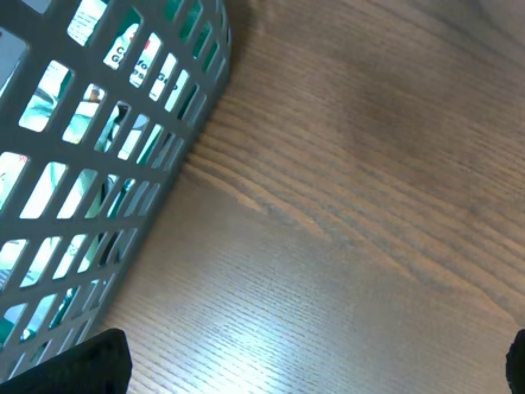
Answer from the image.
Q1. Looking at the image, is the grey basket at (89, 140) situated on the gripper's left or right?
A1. left

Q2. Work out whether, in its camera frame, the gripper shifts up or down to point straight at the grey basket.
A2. up

